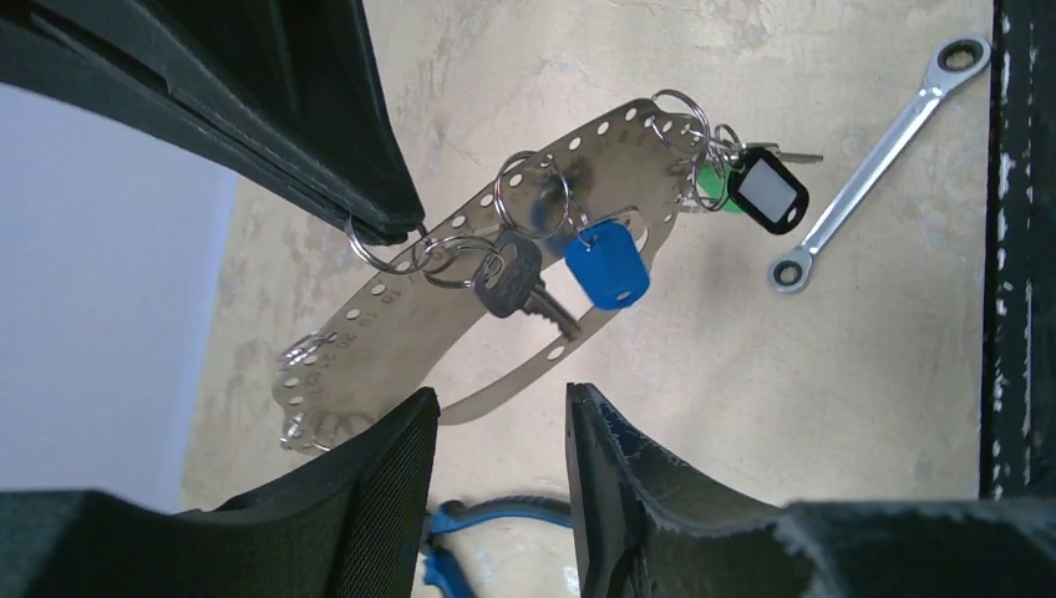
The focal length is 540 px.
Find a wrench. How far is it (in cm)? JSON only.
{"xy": [879, 162], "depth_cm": 25.3}
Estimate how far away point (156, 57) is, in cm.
11.2
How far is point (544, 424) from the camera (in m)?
0.340
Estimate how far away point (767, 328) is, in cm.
27.4
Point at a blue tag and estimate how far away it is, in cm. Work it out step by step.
Pixel: (607, 264)
Opposite edges: (579, 284), (637, 249)
Span in the image = sqrt((637 - 579)^2 + (284 - 249)^2) = 68 px
Actual span: about 2.1 cm
Depth = focal length * actual span / span in the image = 540 * 2.1 / 68 = 16.7 cm
